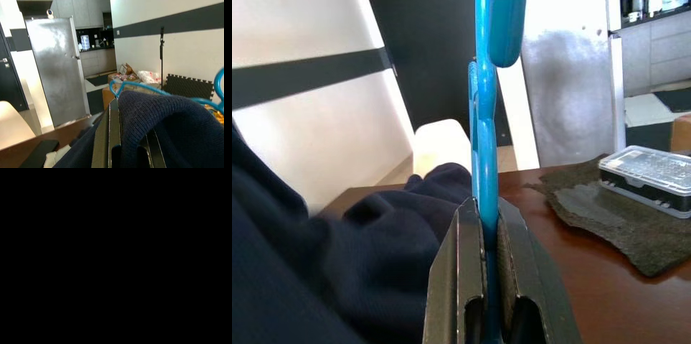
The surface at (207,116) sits 3 inches from the camera.
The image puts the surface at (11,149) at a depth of 21 inches.
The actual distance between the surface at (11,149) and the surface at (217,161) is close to 27 inches.
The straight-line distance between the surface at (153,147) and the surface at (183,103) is 1 inch.
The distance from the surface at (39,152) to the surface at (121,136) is 22 inches.
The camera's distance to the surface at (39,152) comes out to 20 inches.
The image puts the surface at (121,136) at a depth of 3 inches.
